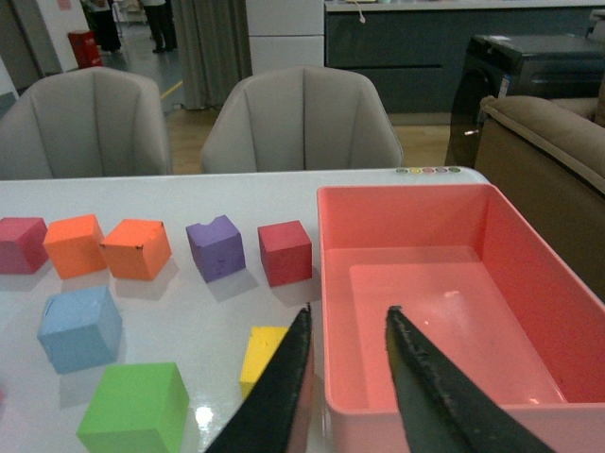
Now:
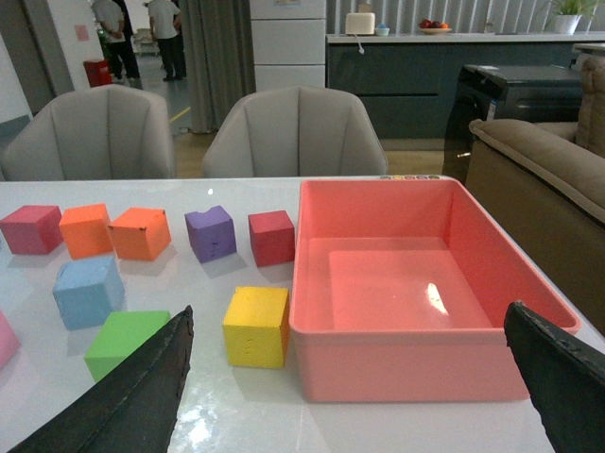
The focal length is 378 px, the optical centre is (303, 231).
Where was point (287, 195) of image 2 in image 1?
[297, 194]
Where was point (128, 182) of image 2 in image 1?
[120, 180]
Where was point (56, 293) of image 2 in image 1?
[42, 338]
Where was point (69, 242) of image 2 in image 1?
[56, 261]
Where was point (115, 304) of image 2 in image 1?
[112, 343]
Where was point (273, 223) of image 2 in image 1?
[287, 237]
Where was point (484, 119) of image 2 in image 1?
[496, 95]
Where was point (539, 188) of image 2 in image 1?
[558, 172]
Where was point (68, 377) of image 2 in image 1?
[61, 439]
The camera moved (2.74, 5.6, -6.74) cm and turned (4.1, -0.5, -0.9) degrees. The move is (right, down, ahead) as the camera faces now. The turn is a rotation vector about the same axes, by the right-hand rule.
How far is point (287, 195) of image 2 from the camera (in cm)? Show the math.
In image 1: (297, 194)
Lens distortion: small
Corrected for the turn = (297, 194) rotated by (-4.1, 0.5, 0.9) degrees = (301, 221)
Parallax in y = 221 - 195 = 26 px
Pixels from centre = 221 - 231 = -10 px
Depth = (focal length * move down - pixels from centre * move ahead) / parallax = (378 * 5.6 - (-10) * (-6.74)) / 26 = (2116.8 - 67.4) / 26 = 2049.4 / 26 = 78.8 cm
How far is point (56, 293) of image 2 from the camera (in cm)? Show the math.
In image 1: (42, 338)
Lens distortion: small
Corrected for the turn = (42, 338) rotated by (-4.1, 0.5, 0.9) degrees = (39, 363)
Parallax in y = 363 - 293 = 70 px
Pixels from centre = 363 - 231 = 132 px
Depth = (focal length * move down - pixels from centre * move ahead) / parallax = (378 * 5.6 - 132 * (-6.74)) / 70 = (2116.8 - (-889.68)) / 70 = 3006.48 / 70 = 42.9 cm
